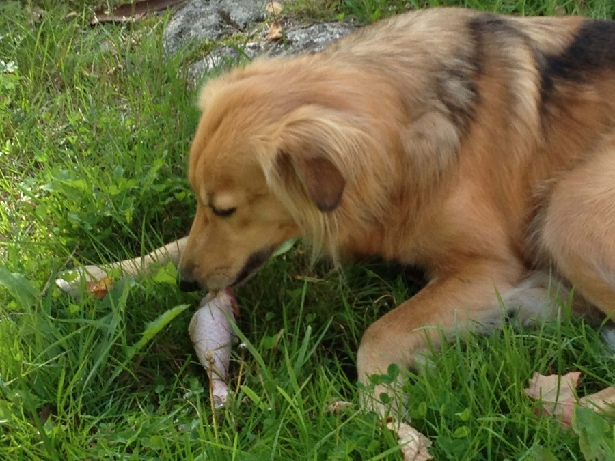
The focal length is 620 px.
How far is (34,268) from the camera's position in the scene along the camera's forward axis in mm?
2533

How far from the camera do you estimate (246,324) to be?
8.05 ft

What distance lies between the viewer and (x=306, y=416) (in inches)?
76.5

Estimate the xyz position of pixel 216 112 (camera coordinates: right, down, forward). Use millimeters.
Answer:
(-312, -404, 2105)

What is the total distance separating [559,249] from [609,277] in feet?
0.62

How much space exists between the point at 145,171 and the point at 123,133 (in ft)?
1.02

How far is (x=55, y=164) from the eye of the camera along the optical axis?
10.2ft

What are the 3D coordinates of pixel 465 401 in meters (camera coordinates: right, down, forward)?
(0.49, 0.53, 1.91)

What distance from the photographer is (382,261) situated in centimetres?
256

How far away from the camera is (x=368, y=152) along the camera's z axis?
6.48 feet

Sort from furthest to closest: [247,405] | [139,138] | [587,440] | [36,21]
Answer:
[36,21] > [139,138] > [247,405] > [587,440]

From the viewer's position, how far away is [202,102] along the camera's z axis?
95.5 inches

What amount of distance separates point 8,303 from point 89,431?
2.16ft

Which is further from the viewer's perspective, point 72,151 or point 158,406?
point 72,151

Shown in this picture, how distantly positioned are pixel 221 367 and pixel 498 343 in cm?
96

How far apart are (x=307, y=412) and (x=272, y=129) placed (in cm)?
91

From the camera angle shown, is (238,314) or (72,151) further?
(72,151)

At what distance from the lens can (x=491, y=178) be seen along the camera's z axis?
2.31 metres

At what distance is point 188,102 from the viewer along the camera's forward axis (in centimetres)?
328

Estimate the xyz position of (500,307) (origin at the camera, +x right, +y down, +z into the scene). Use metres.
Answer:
(0.70, 0.28, 2.25)

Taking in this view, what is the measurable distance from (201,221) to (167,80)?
60.1 inches

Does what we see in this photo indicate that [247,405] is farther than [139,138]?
No

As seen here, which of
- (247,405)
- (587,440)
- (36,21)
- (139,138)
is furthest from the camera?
(36,21)
